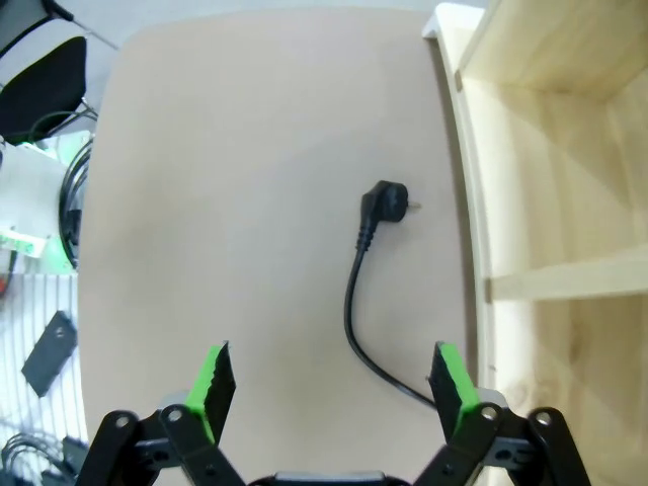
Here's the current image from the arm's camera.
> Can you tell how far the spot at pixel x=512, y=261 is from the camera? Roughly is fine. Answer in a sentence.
That's 27 cm.
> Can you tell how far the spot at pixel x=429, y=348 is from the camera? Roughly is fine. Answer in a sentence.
It's 32 cm away.
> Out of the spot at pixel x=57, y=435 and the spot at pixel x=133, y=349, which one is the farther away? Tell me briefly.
The spot at pixel x=57, y=435, by depth.
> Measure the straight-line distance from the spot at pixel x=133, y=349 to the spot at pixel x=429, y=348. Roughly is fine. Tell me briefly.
About 29 cm.
